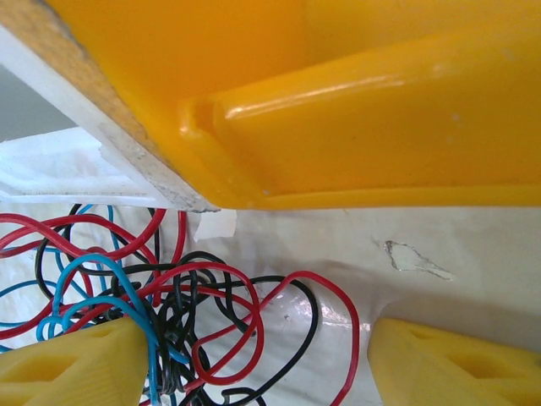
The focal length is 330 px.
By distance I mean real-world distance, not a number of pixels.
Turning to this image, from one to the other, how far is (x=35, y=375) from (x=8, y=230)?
8.01 inches

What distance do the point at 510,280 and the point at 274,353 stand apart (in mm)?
74

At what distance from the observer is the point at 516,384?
0.192ft

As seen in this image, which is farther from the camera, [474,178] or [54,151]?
[54,151]

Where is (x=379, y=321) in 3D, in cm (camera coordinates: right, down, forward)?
(2.9, 3.1, 8.9)

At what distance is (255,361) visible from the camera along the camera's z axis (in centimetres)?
10.6

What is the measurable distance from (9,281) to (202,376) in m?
0.218

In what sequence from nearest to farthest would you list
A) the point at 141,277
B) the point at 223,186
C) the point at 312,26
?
the point at 223,186
the point at 312,26
the point at 141,277

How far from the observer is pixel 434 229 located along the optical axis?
7.9cm

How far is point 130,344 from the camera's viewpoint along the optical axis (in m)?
0.083

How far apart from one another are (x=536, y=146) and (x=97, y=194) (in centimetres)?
9.6

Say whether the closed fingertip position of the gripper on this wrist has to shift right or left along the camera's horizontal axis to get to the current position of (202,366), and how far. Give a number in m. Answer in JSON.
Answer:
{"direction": "left", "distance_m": 0.024}

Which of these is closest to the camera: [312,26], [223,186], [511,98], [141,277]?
[511,98]

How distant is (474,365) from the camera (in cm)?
6.4

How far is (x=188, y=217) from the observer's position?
0.125 metres

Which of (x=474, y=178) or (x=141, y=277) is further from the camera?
(x=141, y=277)

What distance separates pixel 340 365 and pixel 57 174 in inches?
3.95

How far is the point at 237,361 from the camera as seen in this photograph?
123 millimetres

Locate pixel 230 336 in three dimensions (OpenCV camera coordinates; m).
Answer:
(-0.015, 0.048, 0.123)

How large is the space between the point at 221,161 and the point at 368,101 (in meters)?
0.024

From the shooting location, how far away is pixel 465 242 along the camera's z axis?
76mm

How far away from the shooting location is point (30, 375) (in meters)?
0.068

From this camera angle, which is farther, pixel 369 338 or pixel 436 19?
pixel 369 338

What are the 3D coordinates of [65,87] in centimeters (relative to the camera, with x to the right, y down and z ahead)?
(-2.7, -1.5, 4.3)

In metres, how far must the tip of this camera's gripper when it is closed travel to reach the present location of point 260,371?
0.034

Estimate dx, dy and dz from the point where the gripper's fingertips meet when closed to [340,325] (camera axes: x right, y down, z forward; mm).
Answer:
(20, -1, 4)

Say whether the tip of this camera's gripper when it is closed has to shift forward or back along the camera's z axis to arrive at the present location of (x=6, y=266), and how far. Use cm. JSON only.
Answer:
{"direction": "forward", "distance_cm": 14.6}
